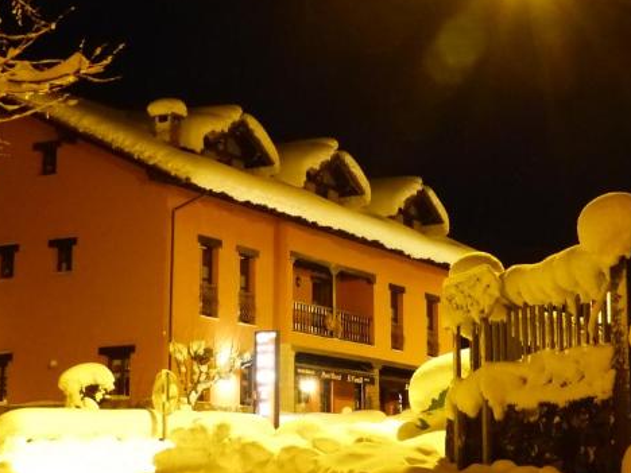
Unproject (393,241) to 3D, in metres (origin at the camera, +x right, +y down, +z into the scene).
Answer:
(2.62, 0.18, 41.20)

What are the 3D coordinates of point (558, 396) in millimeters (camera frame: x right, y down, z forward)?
(2257, 1485, 11319)

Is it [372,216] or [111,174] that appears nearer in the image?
[111,174]

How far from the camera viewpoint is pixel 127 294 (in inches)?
1271

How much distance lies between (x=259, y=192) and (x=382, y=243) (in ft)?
22.7

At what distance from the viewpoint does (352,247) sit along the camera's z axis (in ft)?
131

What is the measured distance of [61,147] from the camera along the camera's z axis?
34242 millimetres

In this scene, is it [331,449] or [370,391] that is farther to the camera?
[370,391]

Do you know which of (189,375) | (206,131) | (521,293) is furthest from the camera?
(206,131)

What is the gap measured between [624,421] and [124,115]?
2858 centimetres

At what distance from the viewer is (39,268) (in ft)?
111

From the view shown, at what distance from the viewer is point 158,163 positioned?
3146 centimetres

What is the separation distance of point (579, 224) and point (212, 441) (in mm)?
8929

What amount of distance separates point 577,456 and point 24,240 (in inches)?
1014

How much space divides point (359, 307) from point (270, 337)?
15.7m

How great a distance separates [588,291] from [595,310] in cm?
18

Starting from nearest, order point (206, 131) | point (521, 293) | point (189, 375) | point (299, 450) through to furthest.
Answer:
point (521, 293)
point (299, 450)
point (189, 375)
point (206, 131)

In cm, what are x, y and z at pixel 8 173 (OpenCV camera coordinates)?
(-873, -182, 3520)

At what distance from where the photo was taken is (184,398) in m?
28.0

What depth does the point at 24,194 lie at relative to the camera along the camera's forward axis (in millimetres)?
34765

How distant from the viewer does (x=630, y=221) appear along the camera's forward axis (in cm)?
1063

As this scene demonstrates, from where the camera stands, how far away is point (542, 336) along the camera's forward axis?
1244 cm

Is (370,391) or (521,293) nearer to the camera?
(521,293)
